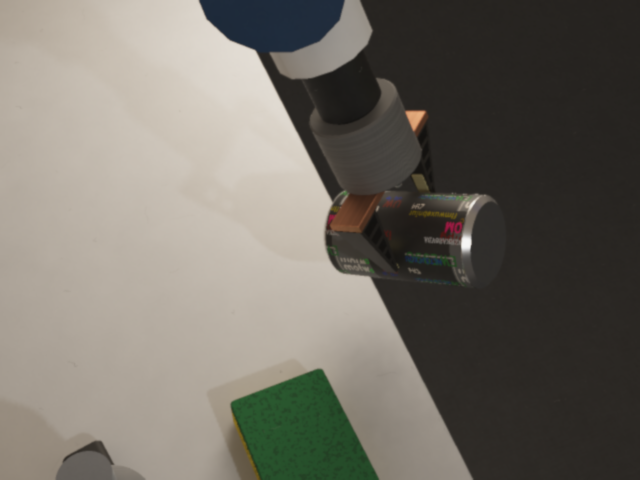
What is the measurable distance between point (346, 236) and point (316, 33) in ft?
0.492

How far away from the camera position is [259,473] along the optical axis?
610 mm

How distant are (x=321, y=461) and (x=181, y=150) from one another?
36.7 cm

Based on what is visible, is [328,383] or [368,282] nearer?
[328,383]

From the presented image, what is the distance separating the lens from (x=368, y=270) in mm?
658

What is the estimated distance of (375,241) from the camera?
60.6cm

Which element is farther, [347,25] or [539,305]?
[539,305]

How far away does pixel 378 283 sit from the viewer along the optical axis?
1.906 m

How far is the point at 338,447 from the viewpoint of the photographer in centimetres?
62.1

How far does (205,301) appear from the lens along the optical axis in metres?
0.738

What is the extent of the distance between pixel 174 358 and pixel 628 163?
1.687 metres

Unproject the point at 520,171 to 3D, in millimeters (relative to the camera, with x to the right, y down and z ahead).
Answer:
(478, -163, 2119)

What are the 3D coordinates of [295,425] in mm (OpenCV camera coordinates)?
(-17, 132, 633)

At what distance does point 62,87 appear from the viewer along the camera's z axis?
0.923 metres

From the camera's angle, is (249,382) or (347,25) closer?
(347,25)

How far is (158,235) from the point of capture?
30.98 inches

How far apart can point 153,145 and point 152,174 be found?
0.131 ft
